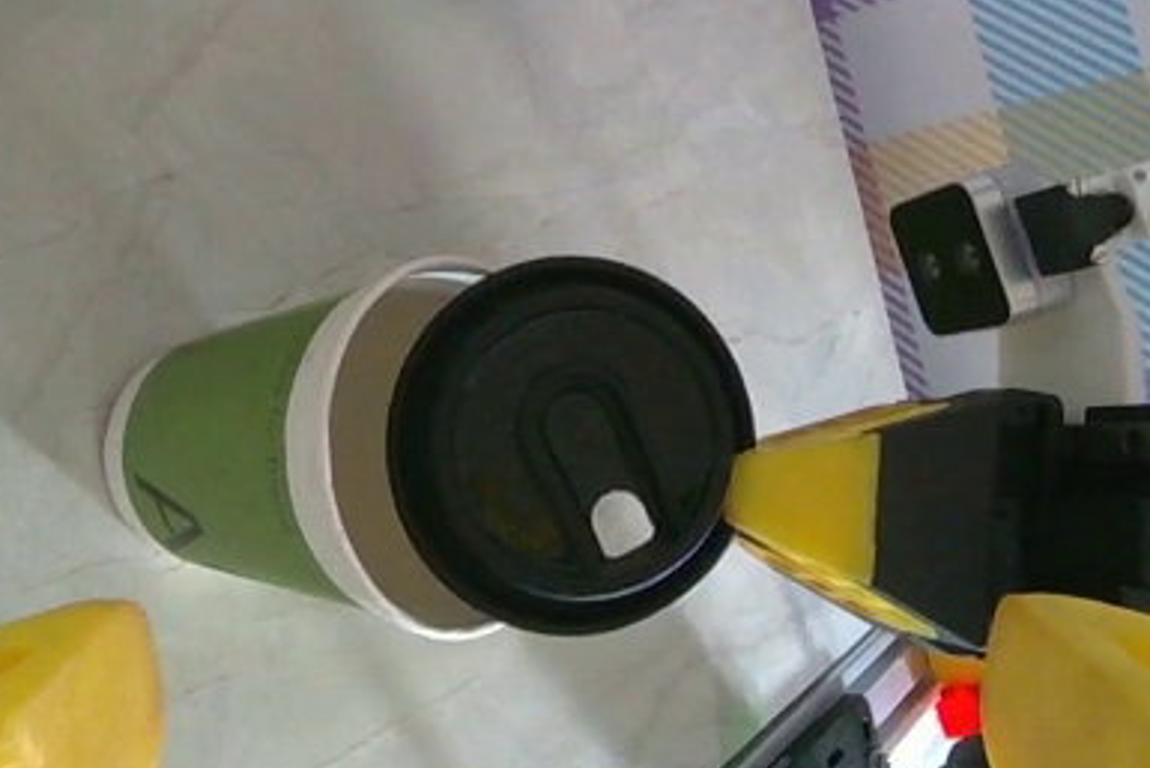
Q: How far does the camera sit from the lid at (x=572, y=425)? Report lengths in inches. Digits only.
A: 10.6
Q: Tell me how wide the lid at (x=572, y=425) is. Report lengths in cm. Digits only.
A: 8.0
